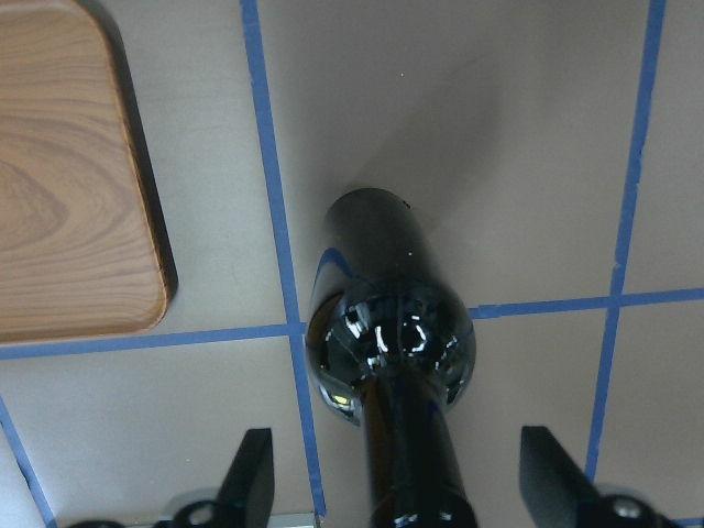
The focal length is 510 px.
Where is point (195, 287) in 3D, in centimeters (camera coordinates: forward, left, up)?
(36.8, 11.5, -1.6)

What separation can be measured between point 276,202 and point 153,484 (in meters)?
0.28

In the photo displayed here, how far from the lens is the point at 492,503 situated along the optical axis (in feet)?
1.52

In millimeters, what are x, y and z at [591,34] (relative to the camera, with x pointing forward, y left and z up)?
(309, -143, 141)

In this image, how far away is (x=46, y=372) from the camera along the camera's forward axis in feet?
1.28

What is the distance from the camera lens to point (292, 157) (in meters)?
0.33

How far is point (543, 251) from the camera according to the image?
14.37 inches

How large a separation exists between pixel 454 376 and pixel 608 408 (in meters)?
0.29

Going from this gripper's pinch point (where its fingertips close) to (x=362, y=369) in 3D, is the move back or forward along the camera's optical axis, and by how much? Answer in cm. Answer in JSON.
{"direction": "forward", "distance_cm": 3.1}

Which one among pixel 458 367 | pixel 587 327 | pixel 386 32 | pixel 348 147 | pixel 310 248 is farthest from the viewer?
pixel 587 327

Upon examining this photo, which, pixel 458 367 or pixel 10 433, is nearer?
pixel 458 367

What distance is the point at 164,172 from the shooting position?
0.33m

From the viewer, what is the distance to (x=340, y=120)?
1.066ft

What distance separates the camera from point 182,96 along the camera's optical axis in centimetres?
31.6

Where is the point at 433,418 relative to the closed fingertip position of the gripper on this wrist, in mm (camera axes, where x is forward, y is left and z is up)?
(2, -13, 9)

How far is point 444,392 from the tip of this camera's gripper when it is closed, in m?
0.04

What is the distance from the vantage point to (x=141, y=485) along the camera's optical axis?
0.44m

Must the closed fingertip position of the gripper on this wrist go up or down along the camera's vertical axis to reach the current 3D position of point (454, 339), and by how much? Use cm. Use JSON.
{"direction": "up", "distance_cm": 2.8}

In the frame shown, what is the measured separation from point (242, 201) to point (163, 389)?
0.557ft

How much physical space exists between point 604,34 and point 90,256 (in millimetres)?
363

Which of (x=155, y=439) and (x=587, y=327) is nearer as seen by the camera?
(x=587, y=327)

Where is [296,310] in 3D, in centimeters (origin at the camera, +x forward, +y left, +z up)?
(37.8, 4.3, -3.3)

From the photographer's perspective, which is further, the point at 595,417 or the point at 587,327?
the point at 595,417

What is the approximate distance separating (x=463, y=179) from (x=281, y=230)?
129 millimetres

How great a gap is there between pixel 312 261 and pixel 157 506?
27.5 cm

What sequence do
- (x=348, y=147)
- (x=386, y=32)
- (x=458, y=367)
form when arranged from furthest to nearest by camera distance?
(x=348, y=147)
(x=386, y=32)
(x=458, y=367)

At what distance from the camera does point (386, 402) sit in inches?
6.66
